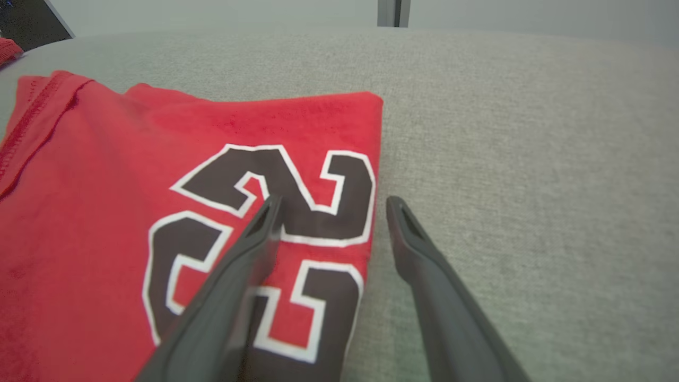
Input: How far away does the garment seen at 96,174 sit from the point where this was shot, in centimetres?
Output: 11.8cm
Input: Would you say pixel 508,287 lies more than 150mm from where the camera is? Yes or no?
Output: no
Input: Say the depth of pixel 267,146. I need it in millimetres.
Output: 125mm
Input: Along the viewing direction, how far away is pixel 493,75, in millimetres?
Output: 190mm
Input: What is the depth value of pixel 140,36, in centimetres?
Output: 33.6cm
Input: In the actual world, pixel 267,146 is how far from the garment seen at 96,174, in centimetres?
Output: 8.1cm
